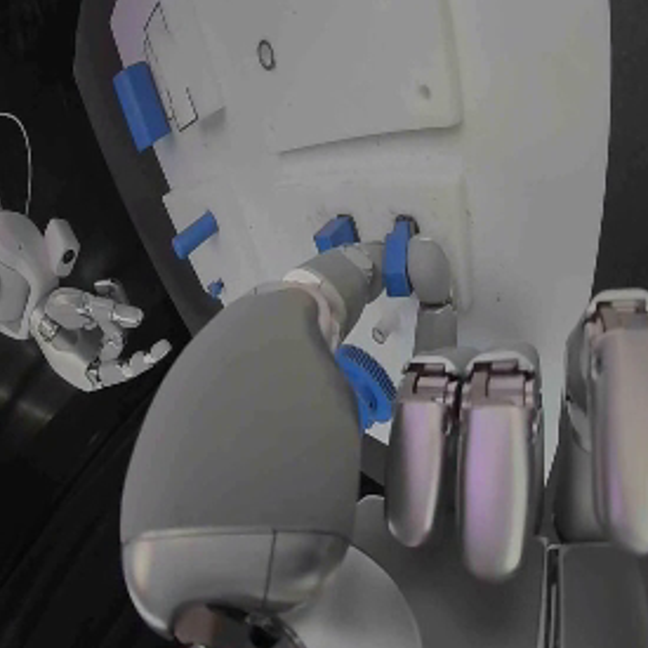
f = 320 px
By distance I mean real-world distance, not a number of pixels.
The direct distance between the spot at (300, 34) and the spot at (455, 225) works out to nine centimetres.
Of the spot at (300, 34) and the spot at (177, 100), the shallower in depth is the spot at (300, 34).
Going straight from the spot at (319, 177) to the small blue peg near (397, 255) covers six centimetres.
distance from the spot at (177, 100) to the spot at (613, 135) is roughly twenty-three centimetres
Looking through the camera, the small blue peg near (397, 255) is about twelve centimetres away.
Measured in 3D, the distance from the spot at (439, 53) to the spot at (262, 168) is fourteen centimetres.
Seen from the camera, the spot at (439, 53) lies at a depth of eight centimetres.
